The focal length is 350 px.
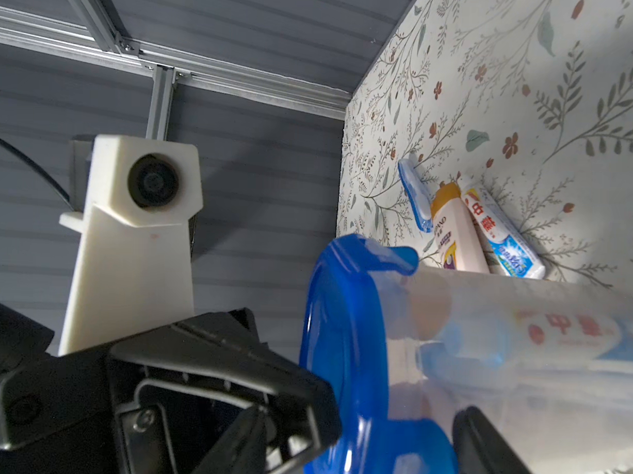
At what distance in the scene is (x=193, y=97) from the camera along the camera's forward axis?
76.2 centimetres

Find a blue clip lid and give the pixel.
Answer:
(345, 353)

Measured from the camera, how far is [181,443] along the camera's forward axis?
4.77 inches

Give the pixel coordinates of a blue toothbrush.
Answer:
(412,193)

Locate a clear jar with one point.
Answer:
(554, 369)

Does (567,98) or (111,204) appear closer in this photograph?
(111,204)

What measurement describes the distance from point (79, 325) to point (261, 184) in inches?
25.52

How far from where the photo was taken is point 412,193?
35.2 cm

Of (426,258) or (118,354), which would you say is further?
(426,258)

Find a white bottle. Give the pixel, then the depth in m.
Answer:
(455,235), 0.255 m

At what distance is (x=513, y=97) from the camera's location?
238mm

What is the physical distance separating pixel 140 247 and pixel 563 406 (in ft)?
0.535

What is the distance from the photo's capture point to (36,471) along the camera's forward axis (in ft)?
0.362

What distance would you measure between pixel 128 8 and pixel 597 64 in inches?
27.61

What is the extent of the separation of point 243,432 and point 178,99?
782 mm

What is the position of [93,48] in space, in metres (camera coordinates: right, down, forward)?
(-0.414, -0.333, 0.712)

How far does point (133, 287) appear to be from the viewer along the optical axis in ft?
0.488

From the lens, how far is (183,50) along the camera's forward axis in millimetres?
721

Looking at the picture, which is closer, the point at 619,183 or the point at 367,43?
the point at 619,183

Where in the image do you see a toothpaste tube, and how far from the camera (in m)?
(501, 240), 0.219 m

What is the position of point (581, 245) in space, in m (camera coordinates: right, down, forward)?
(0.148, 0.004, 0.174)

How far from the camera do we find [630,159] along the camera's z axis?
0.151m
